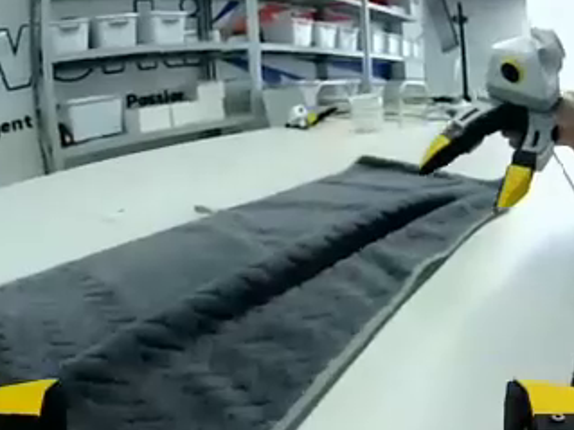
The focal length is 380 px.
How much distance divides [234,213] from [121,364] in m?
0.308

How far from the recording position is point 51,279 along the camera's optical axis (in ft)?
1.087

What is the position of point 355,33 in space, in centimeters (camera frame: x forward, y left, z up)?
(356.2, -70.3, 186.6)

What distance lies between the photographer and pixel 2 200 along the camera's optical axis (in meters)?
0.711

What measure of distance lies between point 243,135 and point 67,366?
121.9 cm

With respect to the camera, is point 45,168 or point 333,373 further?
point 45,168

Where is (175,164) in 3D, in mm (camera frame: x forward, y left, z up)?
(912, 276, 125)

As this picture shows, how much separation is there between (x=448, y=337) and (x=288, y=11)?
4.012 meters

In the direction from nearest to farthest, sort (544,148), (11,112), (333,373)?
(333,373) < (544,148) < (11,112)

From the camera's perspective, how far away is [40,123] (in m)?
2.167

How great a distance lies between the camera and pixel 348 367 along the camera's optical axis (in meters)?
0.222

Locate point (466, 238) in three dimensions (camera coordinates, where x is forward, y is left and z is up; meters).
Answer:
(0.393, -0.201, -0.025)

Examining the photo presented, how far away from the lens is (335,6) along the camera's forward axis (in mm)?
3601

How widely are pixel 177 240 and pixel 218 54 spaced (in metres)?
3.031

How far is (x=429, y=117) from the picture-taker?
1.629 m

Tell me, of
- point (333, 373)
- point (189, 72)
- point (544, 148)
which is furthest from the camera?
point (189, 72)

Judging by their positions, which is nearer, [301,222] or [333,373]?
[333,373]

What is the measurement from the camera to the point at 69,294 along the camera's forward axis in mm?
304

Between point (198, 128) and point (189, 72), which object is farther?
point (189, 72)

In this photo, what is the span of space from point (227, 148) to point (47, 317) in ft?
2.842

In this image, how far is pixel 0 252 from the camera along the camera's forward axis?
0.414 metres

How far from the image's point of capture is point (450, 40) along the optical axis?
2.087 m

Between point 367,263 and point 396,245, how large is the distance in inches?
1.96
